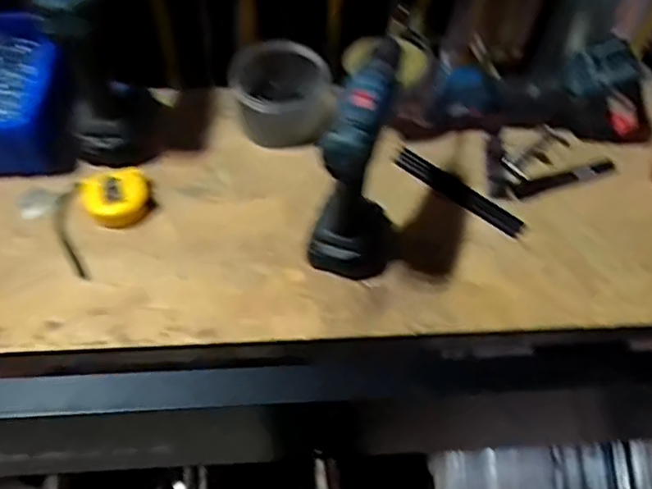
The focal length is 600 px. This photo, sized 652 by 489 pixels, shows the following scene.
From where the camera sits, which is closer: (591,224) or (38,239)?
(38,239)

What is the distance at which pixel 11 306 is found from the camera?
611mm

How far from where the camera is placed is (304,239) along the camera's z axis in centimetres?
65.9

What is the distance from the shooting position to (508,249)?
2.235 ft

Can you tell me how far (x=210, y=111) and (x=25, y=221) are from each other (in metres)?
0.265

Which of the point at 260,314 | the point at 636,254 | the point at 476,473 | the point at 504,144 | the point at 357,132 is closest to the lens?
the point at 357,132

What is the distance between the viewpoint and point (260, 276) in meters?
0.641

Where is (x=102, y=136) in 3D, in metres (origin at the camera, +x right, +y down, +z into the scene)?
(-0.257, -0.124, 0.683)

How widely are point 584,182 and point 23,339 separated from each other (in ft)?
2.140

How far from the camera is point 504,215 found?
2.308ft

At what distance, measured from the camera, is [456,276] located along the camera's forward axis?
0.657m

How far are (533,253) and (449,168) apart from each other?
15.0 cm

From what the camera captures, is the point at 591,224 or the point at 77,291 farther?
the point at 591,224

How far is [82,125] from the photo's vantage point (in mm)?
673

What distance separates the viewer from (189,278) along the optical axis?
2.095 ft

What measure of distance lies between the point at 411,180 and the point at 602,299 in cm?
25.0

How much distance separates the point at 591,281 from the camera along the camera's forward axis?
2.159 ft

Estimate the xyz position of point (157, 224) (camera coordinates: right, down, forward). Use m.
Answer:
(-0.189, -0.023, 0.670)

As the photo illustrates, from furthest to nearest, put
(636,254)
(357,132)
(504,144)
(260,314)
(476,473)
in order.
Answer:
(476,473) → (504,144) → (636,254) → (260,314) → (357,132)

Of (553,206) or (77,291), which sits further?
(553,206)

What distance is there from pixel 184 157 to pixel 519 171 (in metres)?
0.422

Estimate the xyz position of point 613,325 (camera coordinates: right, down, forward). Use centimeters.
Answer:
(30.7, 8.6, 63.4)

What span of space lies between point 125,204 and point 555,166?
527 mm
